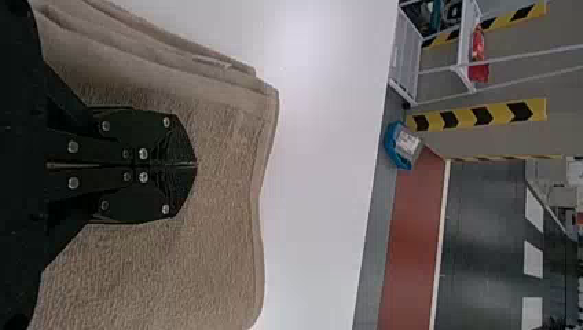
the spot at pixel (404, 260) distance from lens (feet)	7
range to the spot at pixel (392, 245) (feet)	7
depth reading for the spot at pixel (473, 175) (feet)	11
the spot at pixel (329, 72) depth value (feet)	1
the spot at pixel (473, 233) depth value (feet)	11
